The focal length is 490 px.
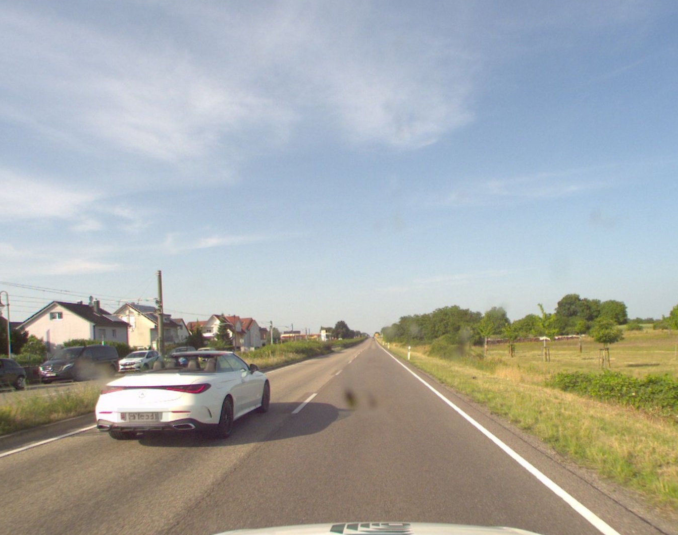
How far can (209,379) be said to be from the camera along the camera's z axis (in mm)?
7434

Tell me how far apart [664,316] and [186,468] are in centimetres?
4441

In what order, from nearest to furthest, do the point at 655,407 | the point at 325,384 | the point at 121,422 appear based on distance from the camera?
1. the point at 121,422
2. the point at 655,407
3. the point at 325,384

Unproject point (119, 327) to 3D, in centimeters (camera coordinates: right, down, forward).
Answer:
(-3537, 982, 8072)

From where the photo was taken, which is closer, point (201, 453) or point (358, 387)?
point (201, 453)

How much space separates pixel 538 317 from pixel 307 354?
20.8m

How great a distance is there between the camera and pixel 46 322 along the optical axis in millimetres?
73945

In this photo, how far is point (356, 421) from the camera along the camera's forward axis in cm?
895

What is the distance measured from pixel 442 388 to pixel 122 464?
10936 mm

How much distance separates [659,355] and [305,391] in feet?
143

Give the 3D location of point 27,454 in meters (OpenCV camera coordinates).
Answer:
(-4.40, 2.63, 6.86)

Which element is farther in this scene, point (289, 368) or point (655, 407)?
point (289, 368)

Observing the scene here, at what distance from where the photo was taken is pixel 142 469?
19.1 ft

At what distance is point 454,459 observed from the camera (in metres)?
5.97

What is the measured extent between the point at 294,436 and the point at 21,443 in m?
4.25

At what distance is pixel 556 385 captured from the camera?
16939 mm

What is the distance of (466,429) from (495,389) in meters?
6.91

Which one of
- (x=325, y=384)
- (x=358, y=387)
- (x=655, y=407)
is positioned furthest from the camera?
(x=325, y=384)

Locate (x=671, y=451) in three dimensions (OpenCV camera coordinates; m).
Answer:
(4.37, 2.37, 5.93)

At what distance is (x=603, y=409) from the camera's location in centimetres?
1083

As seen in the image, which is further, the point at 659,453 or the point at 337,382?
the point at 337,382

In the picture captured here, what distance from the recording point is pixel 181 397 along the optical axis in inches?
246

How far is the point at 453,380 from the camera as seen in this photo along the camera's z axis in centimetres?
1789
